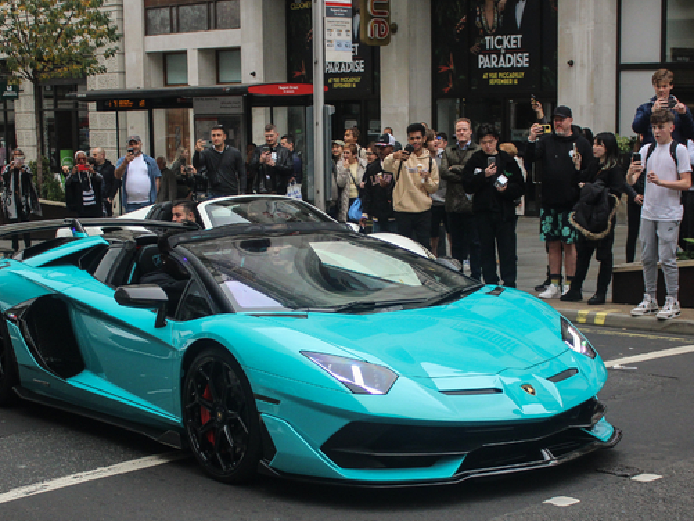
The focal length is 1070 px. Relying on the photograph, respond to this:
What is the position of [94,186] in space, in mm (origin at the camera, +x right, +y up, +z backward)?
(-4173, 1228, -17671)

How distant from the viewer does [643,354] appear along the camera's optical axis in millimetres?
8983

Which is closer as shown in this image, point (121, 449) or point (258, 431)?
point (258, 431)

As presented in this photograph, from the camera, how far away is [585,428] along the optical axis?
17.6 ft

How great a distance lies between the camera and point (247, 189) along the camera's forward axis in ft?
54.6

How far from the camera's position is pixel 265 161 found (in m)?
15.7

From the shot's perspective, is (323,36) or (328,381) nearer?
(328,381)

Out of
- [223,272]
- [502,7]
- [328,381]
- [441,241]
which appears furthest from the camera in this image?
[502,7]

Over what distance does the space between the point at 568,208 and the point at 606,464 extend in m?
6.48

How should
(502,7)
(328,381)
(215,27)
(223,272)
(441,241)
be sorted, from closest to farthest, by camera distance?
(328,381) < (223,272) < (441,241) < (502,7) < (215,27)

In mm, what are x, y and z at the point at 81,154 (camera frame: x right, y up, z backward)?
(-4449, 1774, -17856)

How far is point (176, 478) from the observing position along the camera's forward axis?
564cm

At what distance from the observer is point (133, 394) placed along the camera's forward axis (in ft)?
20.4

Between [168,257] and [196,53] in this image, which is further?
[196,53]

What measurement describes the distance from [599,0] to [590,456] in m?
16.0

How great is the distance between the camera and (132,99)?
22410mm

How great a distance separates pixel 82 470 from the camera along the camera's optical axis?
5.86m

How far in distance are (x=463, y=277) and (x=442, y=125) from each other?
57.3 ft

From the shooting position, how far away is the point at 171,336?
19.3 ft

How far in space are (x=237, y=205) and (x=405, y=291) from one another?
541 centimetres

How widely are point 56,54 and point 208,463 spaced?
22.2 meters

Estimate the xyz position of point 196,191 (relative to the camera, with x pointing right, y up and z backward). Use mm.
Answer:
(-2235, 1015, -15848)

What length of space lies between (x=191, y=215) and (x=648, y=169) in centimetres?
425
